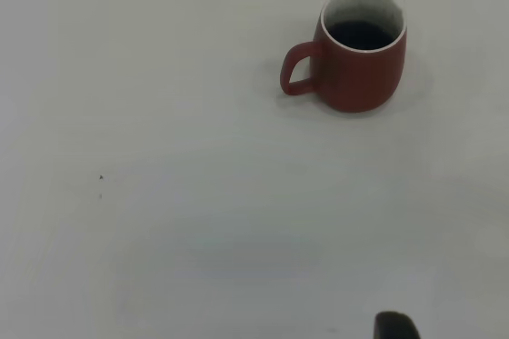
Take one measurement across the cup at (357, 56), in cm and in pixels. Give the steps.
Real span ≈ 11.2 cm
Endpoints: (285, 56), (404, 56)
Apparent span = 404 − 285 = 119 px
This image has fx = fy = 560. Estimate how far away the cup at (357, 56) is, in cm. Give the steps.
Distance from the camera = focal length × real span / apparent span = 560 × 11.2 / 119 = 52.7 cm
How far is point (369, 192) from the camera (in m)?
0.533
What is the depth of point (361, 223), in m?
0.518
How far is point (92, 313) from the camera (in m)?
0.479
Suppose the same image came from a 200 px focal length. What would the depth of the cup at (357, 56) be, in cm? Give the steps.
Distance from the camera = focal length × real span / apparent span = 200 × 11.2 / 119 = 18.8 cm
